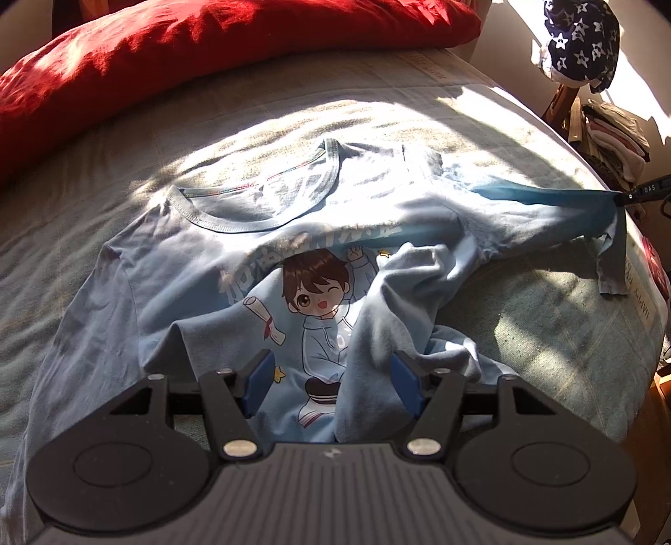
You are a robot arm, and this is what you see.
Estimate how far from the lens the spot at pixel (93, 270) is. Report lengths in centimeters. 25.1 centimeters or so.
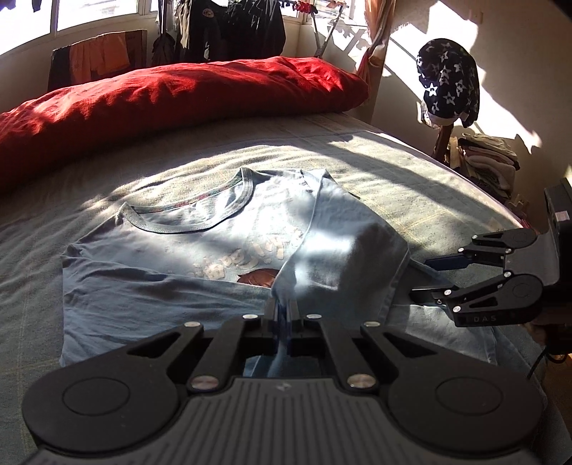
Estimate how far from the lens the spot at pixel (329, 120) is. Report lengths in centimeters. 75.8 centimeters or so.
